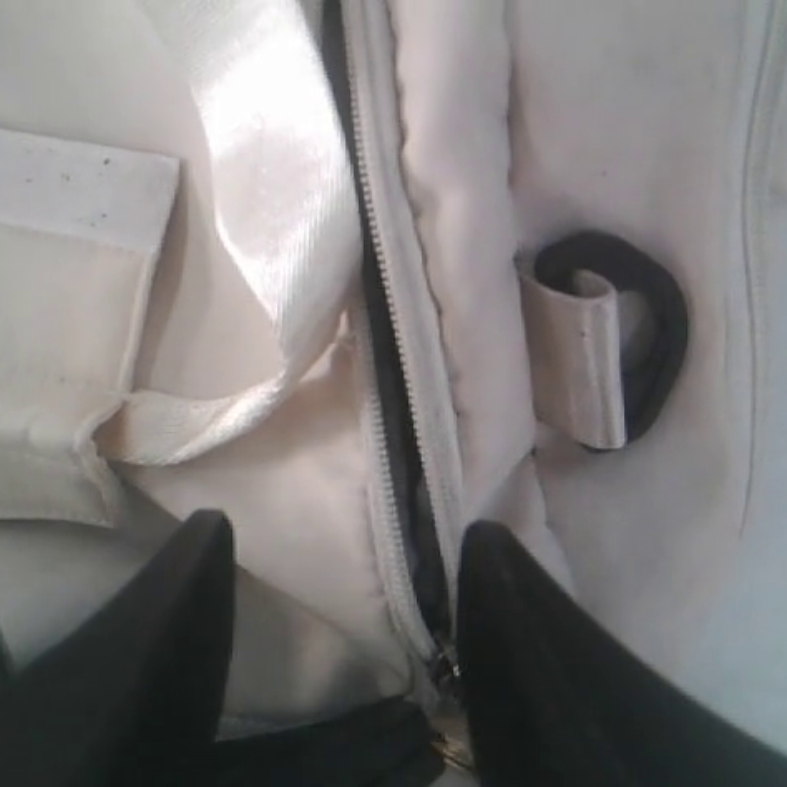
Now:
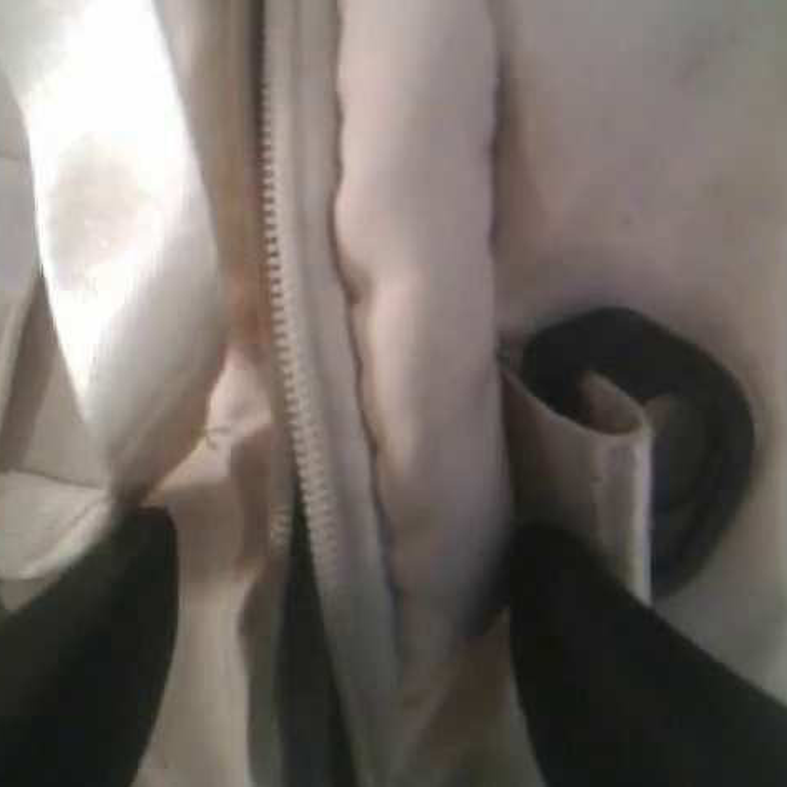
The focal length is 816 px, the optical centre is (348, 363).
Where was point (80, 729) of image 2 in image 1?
on the gripper
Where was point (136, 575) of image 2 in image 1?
on the gripper
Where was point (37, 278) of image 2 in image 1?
[165, 239]
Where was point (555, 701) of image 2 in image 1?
on the gripper
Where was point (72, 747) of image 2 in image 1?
on the gripper
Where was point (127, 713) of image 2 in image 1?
on the gripper
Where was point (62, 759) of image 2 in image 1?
on the gripper
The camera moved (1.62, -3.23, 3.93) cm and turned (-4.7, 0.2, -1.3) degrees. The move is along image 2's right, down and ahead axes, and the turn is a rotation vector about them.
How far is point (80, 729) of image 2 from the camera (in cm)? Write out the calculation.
Match in image 1: it moves with the camera, so can't triangulate
Estimated depth: about 8.2 cm
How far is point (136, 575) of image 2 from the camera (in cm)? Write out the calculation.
Match in image 1: it moves with the camera, so can't triangulate
Estimated depth: about 9.8 cm
